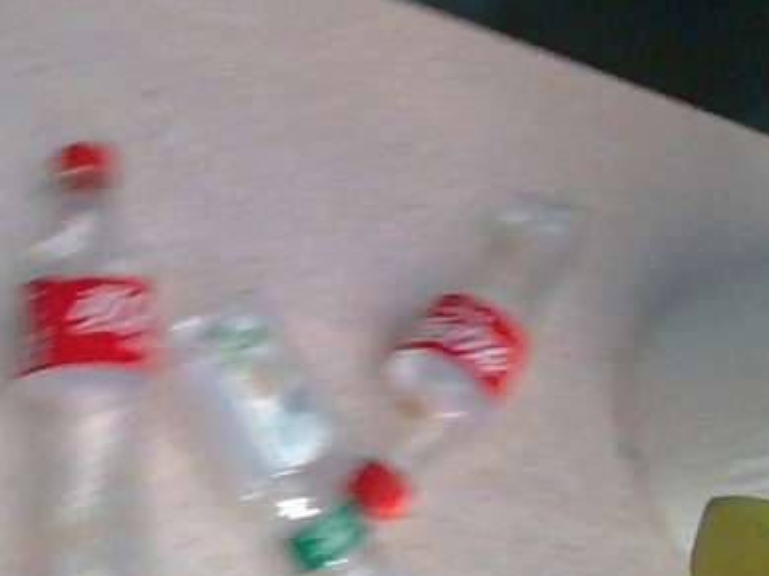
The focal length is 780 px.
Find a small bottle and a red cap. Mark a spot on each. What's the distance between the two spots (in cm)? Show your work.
Small bottle: pixel (456, 370), depth ≈ 40.8 cm
Red cap: pixel (380, 489), depth ≈ 38.3 cm
Difference across the image ≈ 6.9 cm
Depth difference = 40.8 − 38.3 = 2.5 cm
Distance = √(difference across the image² + depth difference²) = √(6.9² + 2.5²) = 7.3 cm
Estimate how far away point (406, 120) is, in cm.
55.2
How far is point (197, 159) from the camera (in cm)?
47.6
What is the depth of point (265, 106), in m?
0.513
